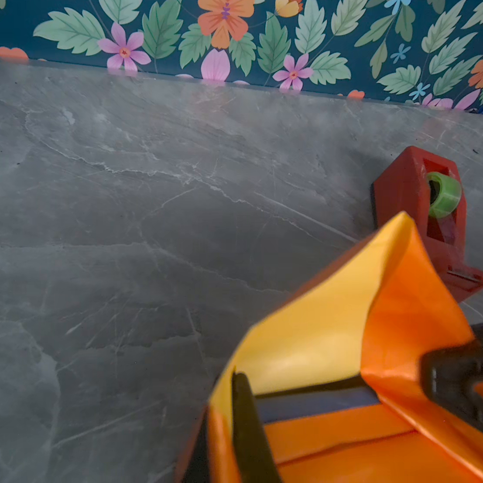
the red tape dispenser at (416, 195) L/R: right
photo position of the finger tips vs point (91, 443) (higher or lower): higher
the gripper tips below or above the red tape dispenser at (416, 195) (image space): below
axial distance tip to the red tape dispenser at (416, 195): 20 centimeters
